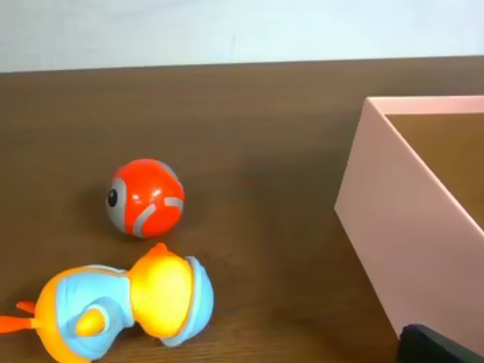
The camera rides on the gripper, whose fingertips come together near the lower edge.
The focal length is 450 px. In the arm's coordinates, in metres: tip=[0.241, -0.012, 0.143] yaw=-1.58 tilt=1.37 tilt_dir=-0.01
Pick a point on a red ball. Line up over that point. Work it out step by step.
Red ball: at (148, 196)
Going straight down, the gripper lands: below the picture
Error right in the picture ≈ -0.029 m
Error up in the picture ≈ 0.190 m
Picture right, in the arm's axes = (cos(yaw), sin(yaw)) = (cos(-1.58), sin(-1.58)) = (-0.009, -1.000)
Picture up, in the arm's axes = (-sin(yaw), cos(yaw)) = (1.000, -0.009)
Move = error right × picture right + error up × picture up = -0.029 × (-0.009, -1.000) + 0.190 × (1.000, -0.009) = (0.190, 0.027) m
New position = tip + move = (0.241, -0.012) + (0.190, 0.027) = (0.431, 0.015) m
Length of the move = √(0.190² + 0.027²) = 0.192 m
Lined up to begin with (within 0.02 m)? 0.192 ≥ 0.02, so no
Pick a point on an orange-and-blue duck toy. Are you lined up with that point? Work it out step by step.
Orange-and-blue duck toy: at (121, 308)
Going straight down, the gripper lands: below the picture
Error right in the picture ≈ -0.036 m
Error up in the picture ≈ 0.099 m
Picture right, in the arm's axes = (cos(yaw), sin(yaw)) = (cos(-1.58), sin(-1.58)) = (-0.009, -1.000)
Picture up, in the arm's axes = (-sin(yaw), cos(yaw)) = (1.000, -0.009)
Move = error right × picture right + error up × picture up = -0.036 × (-0.009, -1.000) + 0.099 × (1.000, -0.009) = (0.099, 0.035) m
New position = tip + move = (0.241, -0.012) + (0.099, 0.035) = (0.340, 0.023) m
Length of the move = √(0.099² + 0.035²) = 0.105 m
Lined up (within 0.02 m)? 0.105 ≥ 0.02, so no
